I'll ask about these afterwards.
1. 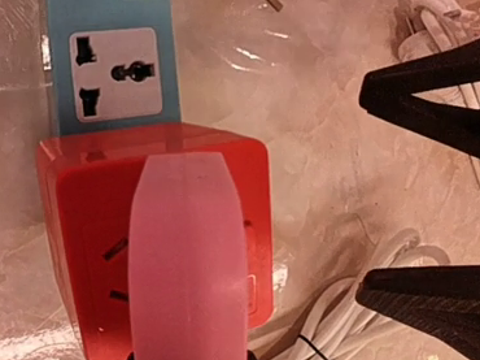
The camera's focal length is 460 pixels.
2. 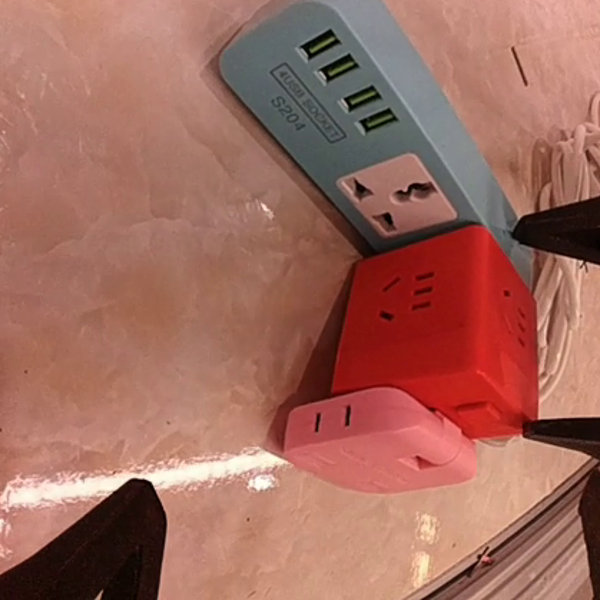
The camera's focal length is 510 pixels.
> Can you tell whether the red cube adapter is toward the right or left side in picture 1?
left
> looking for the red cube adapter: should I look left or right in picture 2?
right
